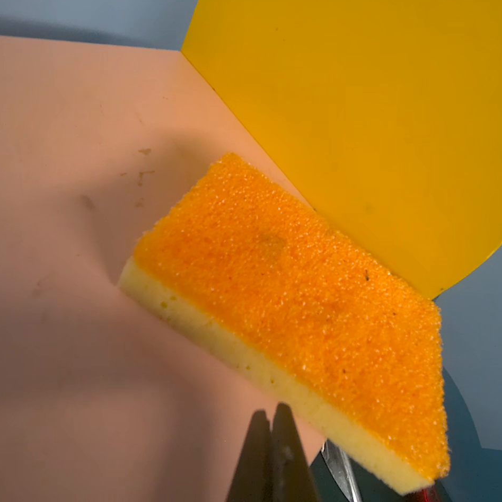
What's the end-to-end length of the orange-topped sponge? 11.6 centimeters
